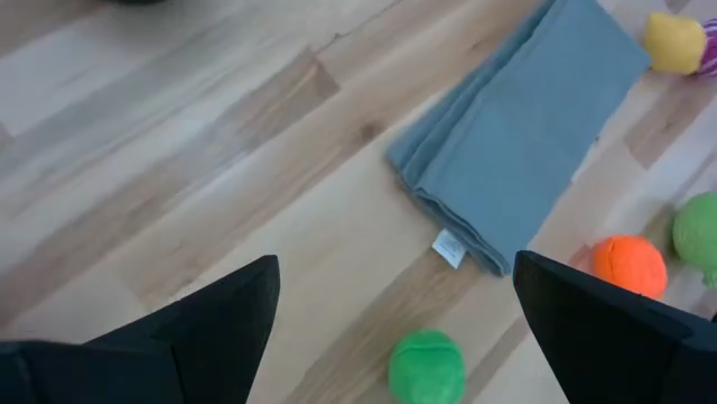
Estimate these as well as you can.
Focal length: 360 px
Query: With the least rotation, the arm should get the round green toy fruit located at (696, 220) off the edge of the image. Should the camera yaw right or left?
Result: left
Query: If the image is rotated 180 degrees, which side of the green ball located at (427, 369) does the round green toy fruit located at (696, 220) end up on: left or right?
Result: left
